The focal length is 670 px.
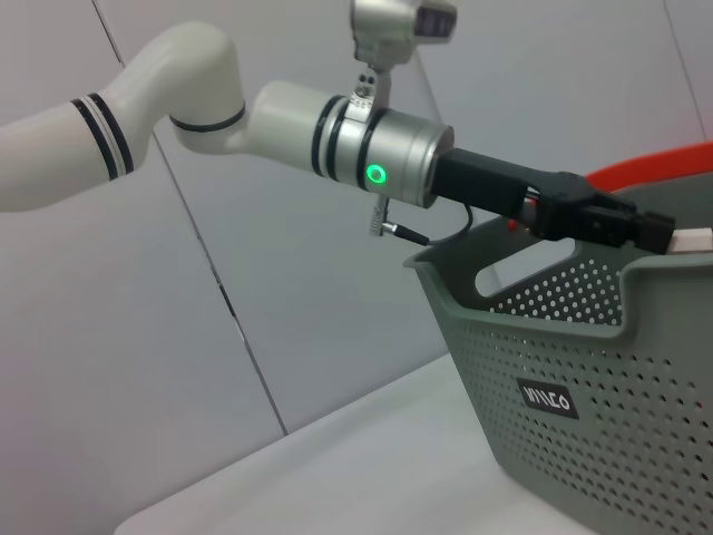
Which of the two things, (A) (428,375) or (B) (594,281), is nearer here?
(B) (594,281)

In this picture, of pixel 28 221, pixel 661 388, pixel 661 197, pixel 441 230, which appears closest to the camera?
pixel 661 388

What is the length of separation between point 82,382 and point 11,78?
36.5cm

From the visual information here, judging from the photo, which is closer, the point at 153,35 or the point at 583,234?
the point at 583,234

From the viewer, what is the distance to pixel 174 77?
49.2 cm

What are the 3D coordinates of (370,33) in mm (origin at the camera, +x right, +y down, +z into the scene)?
(5, -161, 465)

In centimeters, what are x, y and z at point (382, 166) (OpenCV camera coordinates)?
(1.4, -7.5, 49.1)

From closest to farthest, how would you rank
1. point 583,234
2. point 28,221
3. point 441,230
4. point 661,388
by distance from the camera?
1. point 661,388
2. point 583,234
3. point 28,221
4. point 441,230

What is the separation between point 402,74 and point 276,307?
356 millimetres

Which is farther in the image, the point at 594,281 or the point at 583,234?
the point at 594,281

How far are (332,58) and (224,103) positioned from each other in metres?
0.401

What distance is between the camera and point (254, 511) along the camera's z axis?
2.294 ft

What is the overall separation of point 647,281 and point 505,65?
0.556 metres

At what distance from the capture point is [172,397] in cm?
85.3

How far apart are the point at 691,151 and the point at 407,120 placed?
255mm

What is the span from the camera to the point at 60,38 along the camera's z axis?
0.796 meters

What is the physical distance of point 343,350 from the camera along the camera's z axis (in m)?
0.913

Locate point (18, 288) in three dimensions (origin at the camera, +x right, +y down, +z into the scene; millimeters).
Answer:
(-405, 22, 799)

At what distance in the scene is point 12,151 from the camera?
1.528ft

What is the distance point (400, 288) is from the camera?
3.056ft

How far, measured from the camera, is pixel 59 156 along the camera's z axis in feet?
1.563

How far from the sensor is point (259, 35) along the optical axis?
85.8cm

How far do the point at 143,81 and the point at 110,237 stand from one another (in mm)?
377
